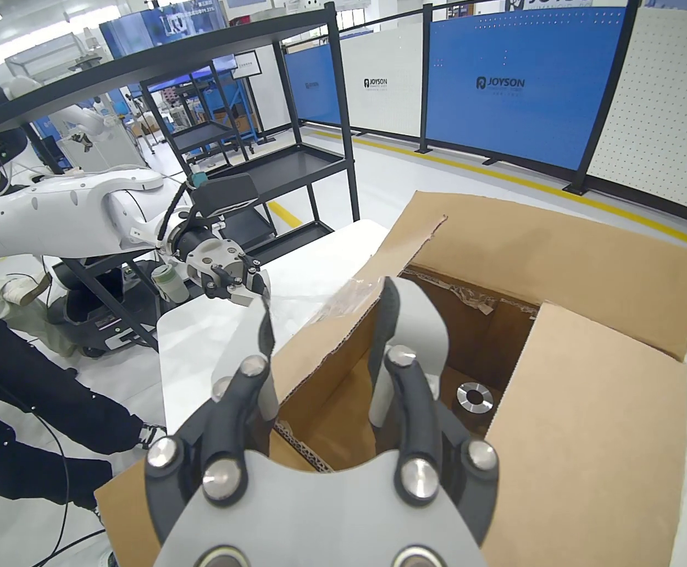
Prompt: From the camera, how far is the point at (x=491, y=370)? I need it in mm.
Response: about 345 millimetres

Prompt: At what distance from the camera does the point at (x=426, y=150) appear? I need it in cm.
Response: about 275 centimetres

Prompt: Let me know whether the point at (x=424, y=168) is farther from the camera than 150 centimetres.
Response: yep

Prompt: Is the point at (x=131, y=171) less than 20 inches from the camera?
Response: yep

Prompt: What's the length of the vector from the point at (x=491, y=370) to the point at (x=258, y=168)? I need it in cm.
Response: about 87 centimetres

